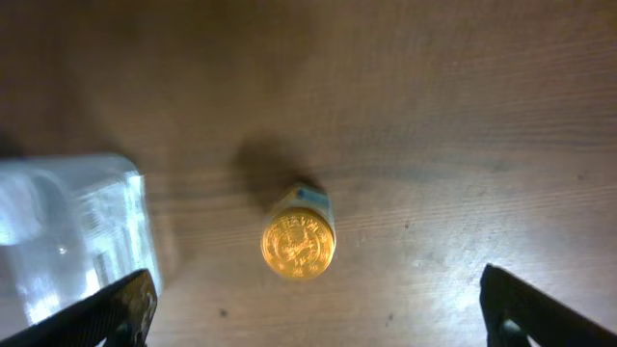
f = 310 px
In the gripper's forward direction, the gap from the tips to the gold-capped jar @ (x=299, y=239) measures 6.3 cm.
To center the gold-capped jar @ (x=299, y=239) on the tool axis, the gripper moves 0.4 cm to the left and 2.9 cm down.
